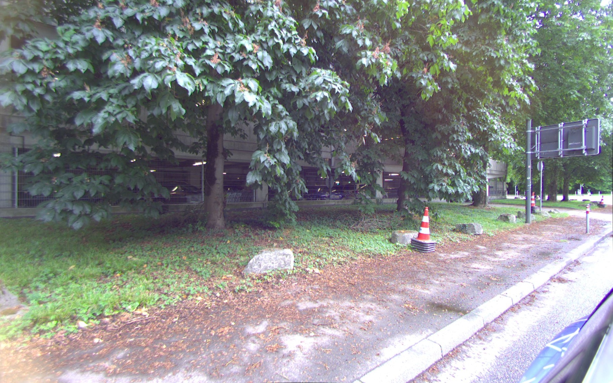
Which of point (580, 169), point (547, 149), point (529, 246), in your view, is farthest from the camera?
point (580, 169)

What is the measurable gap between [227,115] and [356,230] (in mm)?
6082

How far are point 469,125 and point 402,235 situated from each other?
3.96 meters

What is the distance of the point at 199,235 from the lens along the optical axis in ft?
21.0

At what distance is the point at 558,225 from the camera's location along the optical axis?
12.1 meters

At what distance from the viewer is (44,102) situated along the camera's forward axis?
3.46m

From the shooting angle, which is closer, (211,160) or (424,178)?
(211,160)

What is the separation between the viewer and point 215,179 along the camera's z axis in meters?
7.08

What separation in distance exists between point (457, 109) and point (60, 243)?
9.67m

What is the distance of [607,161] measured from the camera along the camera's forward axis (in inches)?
1104

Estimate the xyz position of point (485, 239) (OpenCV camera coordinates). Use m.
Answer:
(4.90, 1.33, 8.48)

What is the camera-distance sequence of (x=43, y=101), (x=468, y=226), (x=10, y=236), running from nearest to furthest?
(x=43, y=101) → (x=10, y=236) → (x=468, y=226)

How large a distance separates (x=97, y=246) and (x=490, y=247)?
812cm

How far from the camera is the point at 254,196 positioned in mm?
12945

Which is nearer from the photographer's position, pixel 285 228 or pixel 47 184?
pixel 47 184

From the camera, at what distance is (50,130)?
4127 millimetres

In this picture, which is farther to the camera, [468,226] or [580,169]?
[580,169]

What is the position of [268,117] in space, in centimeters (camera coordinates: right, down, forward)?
(-40, -79, 369)

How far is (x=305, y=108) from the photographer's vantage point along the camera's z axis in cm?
392

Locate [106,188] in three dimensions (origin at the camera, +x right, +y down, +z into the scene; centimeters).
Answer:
(-273, 1, 441)

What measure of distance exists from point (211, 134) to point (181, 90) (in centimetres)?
402

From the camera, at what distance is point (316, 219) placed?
10.5 meters

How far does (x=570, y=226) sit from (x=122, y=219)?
50.3ft
